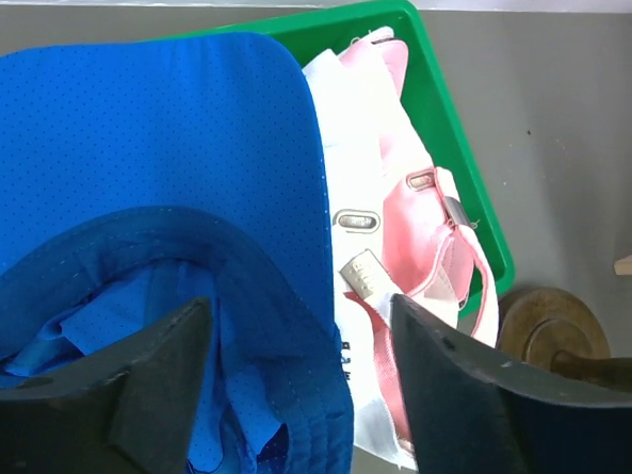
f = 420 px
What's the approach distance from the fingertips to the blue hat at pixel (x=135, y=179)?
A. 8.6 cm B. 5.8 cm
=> B. 5.8 cm
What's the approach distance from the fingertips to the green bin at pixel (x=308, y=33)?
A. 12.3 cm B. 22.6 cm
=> B. 22.6 cm
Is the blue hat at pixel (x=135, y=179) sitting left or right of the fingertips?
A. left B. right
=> A. left
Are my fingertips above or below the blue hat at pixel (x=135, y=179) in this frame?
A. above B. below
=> B. below
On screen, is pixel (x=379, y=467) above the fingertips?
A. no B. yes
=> A. no
